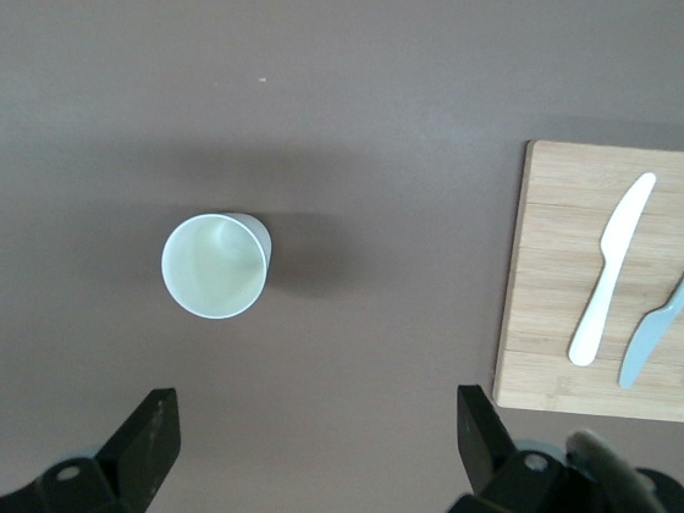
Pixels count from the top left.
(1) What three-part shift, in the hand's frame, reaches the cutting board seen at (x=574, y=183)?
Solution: 20 cm right, 6 cm up and 23 cm forward to reach the cutting board seen at (x=574, y=183).
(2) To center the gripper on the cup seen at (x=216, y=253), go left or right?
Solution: I'd say left.
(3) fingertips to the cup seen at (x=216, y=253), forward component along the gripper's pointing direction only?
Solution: Close to 25 cm.
